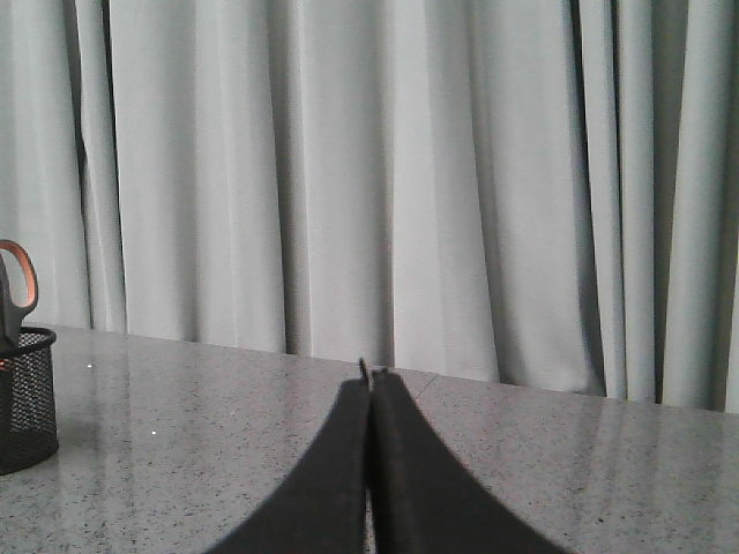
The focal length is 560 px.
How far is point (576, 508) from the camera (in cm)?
39.6
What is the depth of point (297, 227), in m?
0.772
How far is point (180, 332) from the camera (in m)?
0.837
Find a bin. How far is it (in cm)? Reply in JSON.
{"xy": [25, 398], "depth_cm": 44.8}
